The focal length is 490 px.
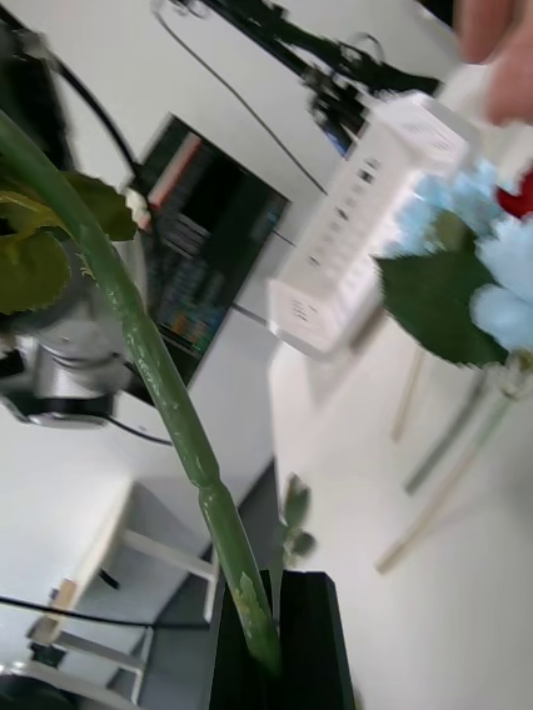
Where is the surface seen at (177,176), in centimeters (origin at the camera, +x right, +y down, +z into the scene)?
(-37.5, -75.0, 204.3)

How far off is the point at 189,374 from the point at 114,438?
994mm

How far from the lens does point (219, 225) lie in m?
2.09

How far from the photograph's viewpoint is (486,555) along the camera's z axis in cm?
33.2

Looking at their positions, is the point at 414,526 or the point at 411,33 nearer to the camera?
the point at 414,526

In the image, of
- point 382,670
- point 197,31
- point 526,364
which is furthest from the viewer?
point 197,31

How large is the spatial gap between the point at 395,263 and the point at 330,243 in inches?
22.62

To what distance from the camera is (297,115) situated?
2.13 metres

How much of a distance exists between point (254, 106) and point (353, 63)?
4.253 ft

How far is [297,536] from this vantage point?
58.5cm

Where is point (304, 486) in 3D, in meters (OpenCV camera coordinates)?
(0.050, 0.172, 0.647)

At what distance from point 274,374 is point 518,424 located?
72.7 cm

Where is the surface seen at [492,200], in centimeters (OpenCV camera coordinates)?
(20.3, -13.9, 43.7)

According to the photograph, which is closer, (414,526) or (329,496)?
(414,526)

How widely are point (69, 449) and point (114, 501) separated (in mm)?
439

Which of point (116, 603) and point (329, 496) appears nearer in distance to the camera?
point (329, 496)

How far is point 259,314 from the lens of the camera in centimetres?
246.2

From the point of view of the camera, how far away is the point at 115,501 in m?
2.97

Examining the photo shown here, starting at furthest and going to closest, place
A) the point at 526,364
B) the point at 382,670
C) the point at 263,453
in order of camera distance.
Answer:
the point at 263,453 > the point at 382,670 > the point at 526,364

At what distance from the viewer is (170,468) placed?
9.504 feet

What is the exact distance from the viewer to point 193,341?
2048 mm

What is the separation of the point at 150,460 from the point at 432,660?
2685 millimetres

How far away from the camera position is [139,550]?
115.17 inches
